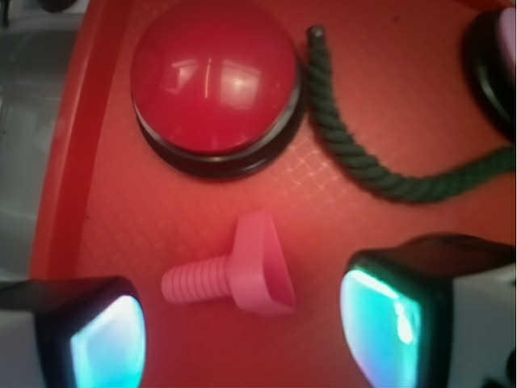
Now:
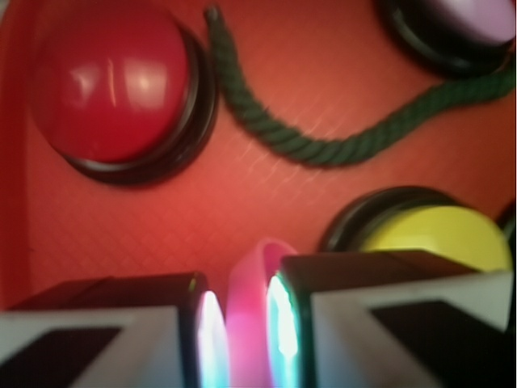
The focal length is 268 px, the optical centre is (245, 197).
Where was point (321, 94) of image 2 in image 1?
[402, 130]
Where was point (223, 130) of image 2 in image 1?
[301, 144]
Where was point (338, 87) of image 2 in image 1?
[420, 127]
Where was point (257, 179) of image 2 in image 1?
[325, 197]
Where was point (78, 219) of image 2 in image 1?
[143, 198]
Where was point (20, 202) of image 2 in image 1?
[88, 169]
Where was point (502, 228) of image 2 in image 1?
out of view
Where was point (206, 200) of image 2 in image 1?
[272, 207]
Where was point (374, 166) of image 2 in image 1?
[439, 210]
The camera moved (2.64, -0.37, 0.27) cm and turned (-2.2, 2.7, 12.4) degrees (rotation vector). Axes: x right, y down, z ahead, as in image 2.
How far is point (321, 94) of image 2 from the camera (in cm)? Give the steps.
Same point in image 1: (402, 130)
Lens distortion: small
Corrected for the turn = (402, 130) rotated by (2.2, -2.7, -12.4) degrees = (369, 90)
Disparity in x = 369 - 321 = 48 px
Pixels from centre = 369 - 245 = 124 px
Depth = (focal length * move right - pixels from centre * move ahead) / disparity = (268 * 2.64 - 124 * 0.27) / 48 = (707.52 - 33.48) / 48 = 674.04 / 48 = 14.0 cm
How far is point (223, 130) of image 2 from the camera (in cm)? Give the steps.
Same point in image 1: (301, 144)
Lens distortion: small
Corrected for the turn = (301, 144) rotated by (2.2, -2.7, -12.4) degrees = (275, 124)
Disparity in x = 275 - 223 = 52 px
Pixels from centre = 275 - 245 = 30 px
Depth = (focal length * move right - pixels from centre * move ahead) / disparity = (268 * 2.64 - 30 * 0.27) / 52 = (707.52 - 8.1) / 52 = 699.42 / 52 = 13.5 cm
